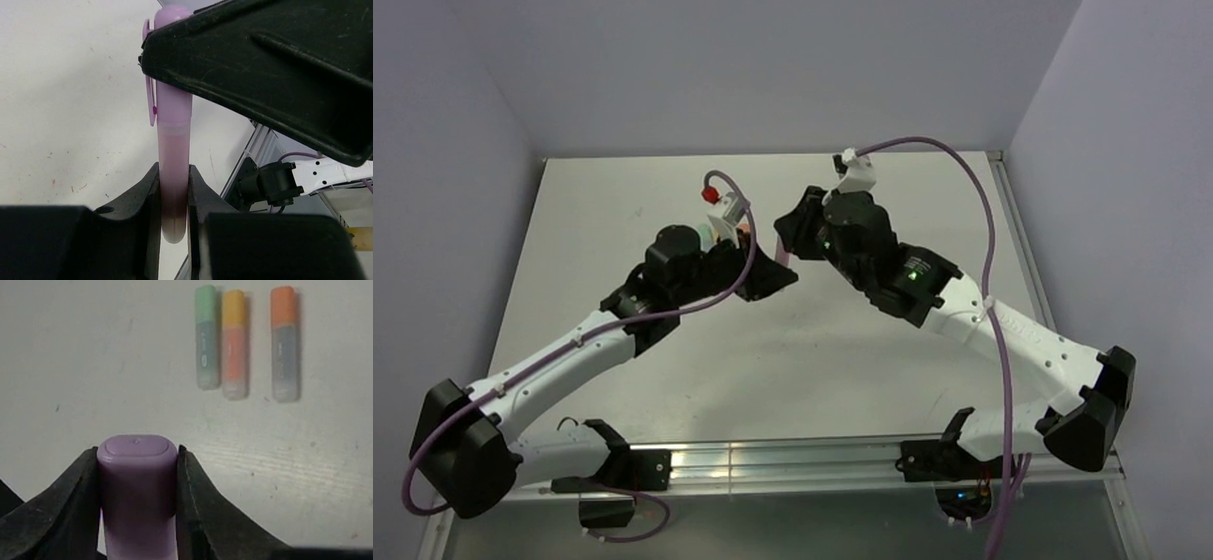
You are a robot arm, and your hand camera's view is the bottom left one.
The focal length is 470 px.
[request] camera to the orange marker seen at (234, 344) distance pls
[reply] Roughly 0.484m from the viewpoint.
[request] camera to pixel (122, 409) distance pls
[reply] Roughly 0.548m from the viewpoint.
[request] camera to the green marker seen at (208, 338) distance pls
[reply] Roughly 0.499m from the viewpoint.
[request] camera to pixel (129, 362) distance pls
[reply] Roughly 0.561m from the viewpoint.
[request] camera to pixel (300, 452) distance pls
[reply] Roughly 0.439m from the viewpoint.
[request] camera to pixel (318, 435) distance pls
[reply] Roughly 0.436m from the viewpoint.
